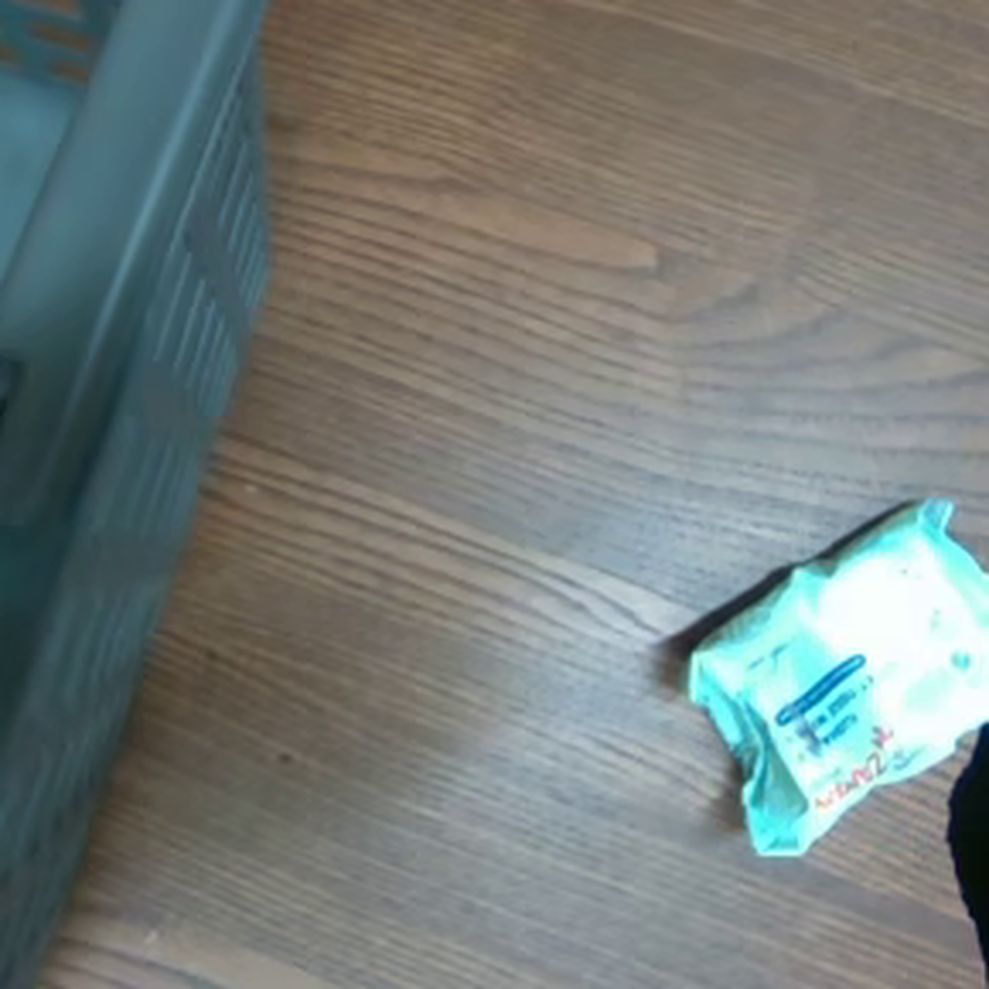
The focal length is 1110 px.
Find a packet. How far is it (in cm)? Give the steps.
Pixel: (867, 663)
Opposite edges: (795, 572), (907, 774)
Span in pixels = √((907 − 795)² + (774 − 572)²) = 231 px
Physical span ≈ 7.4 cm
Depth = focal length × physical span ÷ span in pixels = 1110 × 7.4 ÷ 231 = 35.6 cm
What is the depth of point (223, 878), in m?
0.379
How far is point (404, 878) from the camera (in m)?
0.379
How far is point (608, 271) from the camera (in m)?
0.415
